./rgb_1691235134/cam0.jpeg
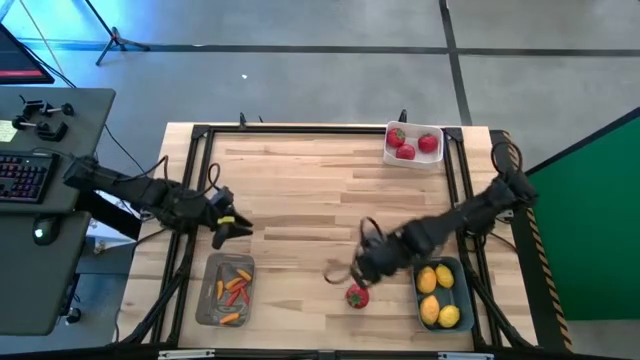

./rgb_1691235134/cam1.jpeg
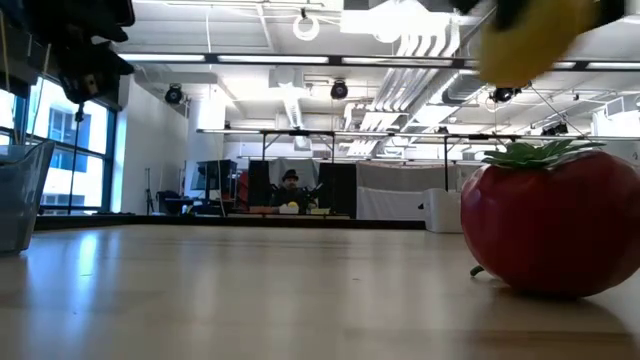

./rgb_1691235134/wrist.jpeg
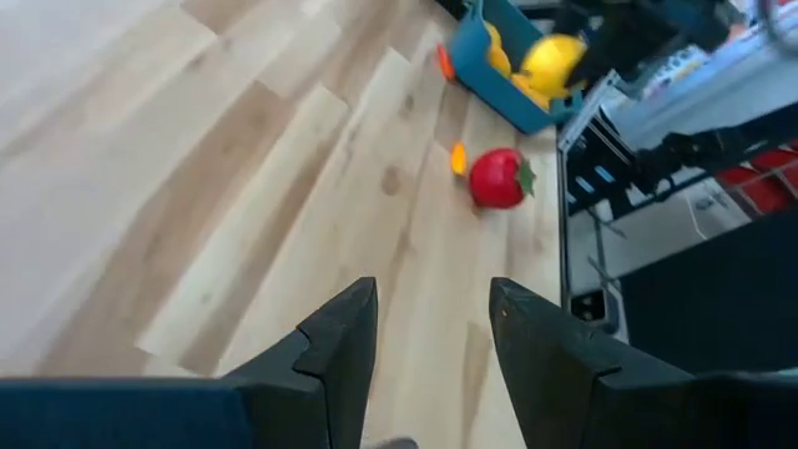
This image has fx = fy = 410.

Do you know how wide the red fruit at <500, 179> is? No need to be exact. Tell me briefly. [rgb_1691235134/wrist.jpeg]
From the image, the width of the red fruit at <500, 179> is estimated at 7 centimeters.
